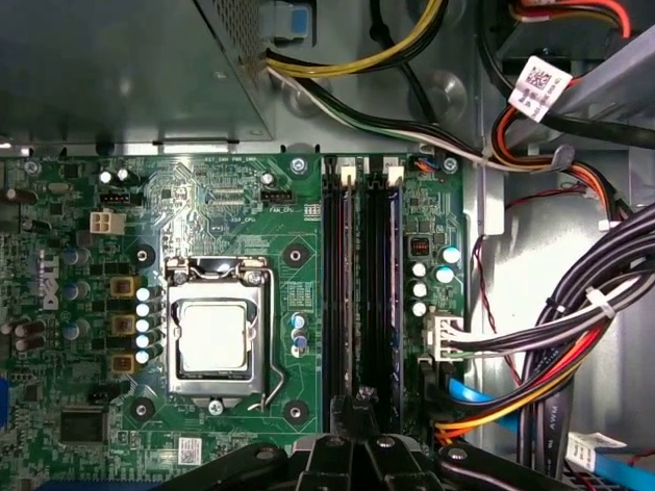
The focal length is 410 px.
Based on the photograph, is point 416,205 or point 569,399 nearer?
point 569,399

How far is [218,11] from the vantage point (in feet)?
0.38

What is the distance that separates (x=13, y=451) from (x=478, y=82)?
29.5 cm

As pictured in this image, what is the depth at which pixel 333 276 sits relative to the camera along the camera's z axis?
19.5cm

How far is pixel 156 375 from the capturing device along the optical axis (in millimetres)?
198

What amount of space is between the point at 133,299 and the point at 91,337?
0.101ft

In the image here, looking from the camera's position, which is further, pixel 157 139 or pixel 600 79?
pixel 157 139

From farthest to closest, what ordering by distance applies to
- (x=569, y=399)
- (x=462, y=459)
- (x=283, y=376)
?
1. (x=283, y=376)
2. (x=569, y=399)
3. (x=462, y=459)

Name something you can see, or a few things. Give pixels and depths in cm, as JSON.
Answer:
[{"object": "CPU socket", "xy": [216, 333], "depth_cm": 19.3}, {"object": "motherboard", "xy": [204, 204], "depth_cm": 20.1}]

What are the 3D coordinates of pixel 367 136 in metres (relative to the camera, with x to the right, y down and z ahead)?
(0.020, -0.055, 0.208)

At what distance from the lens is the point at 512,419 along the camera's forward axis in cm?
15.6

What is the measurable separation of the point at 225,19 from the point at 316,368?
0.489 feet

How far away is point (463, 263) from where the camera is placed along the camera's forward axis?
0.650 feet

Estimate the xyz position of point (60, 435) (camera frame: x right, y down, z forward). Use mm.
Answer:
(-129, 92, 196)

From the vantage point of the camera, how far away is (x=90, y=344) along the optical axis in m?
0.20

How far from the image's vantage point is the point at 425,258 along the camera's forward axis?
19.2 cm

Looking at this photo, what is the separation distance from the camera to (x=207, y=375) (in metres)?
0.19

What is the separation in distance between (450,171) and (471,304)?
6.6cm
